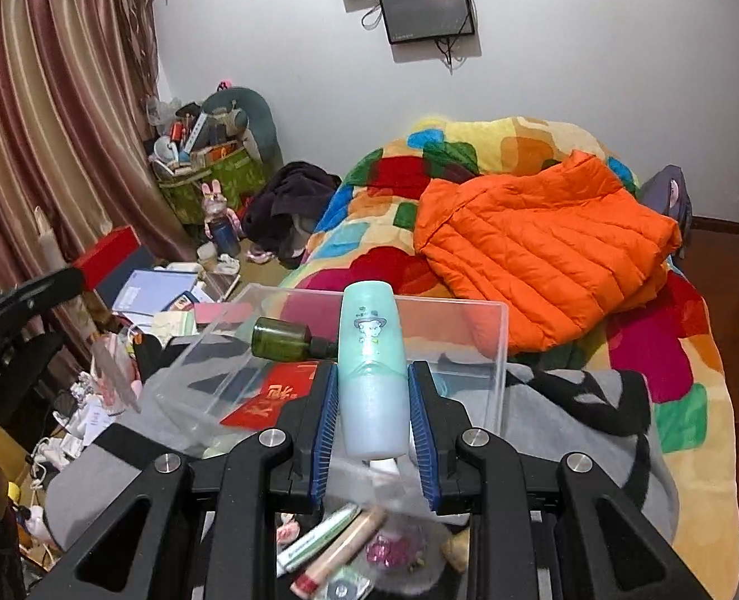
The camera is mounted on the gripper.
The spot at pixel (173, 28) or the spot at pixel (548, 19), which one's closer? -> It's the spot at pixel (548, 19).
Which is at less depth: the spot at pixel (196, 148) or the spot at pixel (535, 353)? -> Closer: the spot at pixel (535, 353)
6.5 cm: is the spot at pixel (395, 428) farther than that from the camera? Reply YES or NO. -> YES
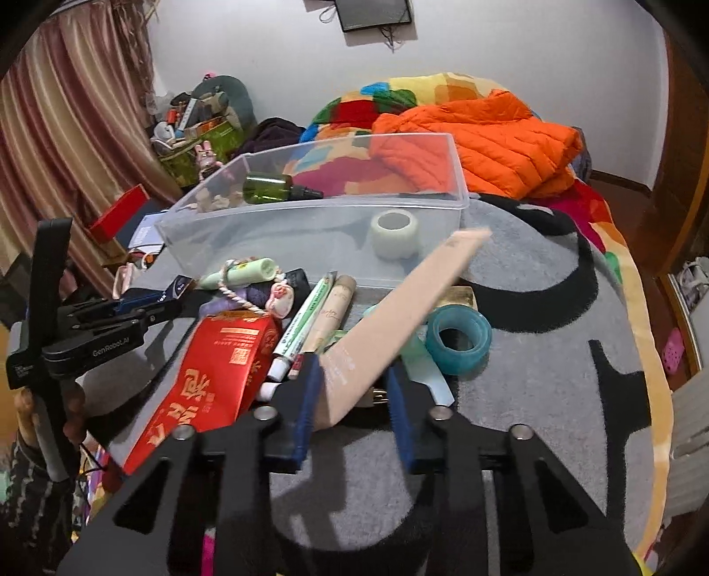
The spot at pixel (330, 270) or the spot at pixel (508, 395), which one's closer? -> It's the spot at pixel (508, 395).
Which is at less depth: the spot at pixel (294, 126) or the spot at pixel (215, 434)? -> Closer: the spot at pixel (215, 434)
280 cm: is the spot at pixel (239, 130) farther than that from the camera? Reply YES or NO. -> NO
